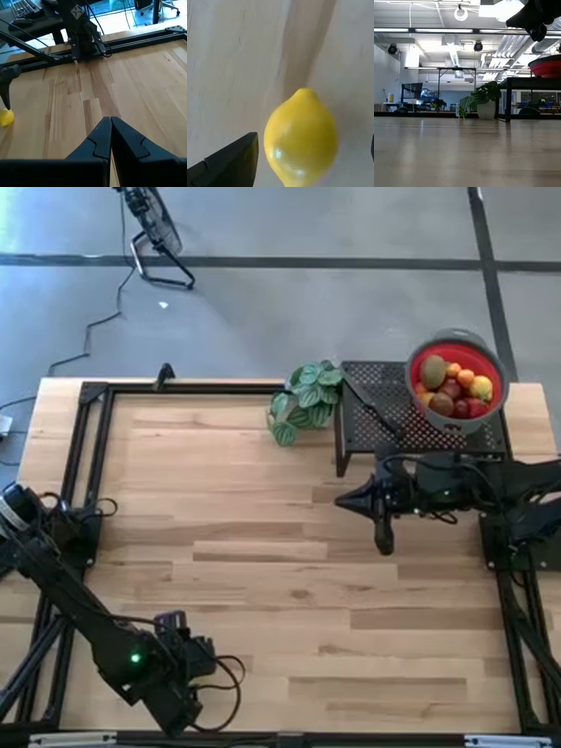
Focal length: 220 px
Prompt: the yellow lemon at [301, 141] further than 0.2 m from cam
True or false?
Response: false

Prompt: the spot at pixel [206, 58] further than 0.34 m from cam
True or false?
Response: false

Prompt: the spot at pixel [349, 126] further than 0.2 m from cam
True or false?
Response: false

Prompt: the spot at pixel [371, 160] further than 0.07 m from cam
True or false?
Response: true

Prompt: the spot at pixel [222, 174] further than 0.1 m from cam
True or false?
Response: false

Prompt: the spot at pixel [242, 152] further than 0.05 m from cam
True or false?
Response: true

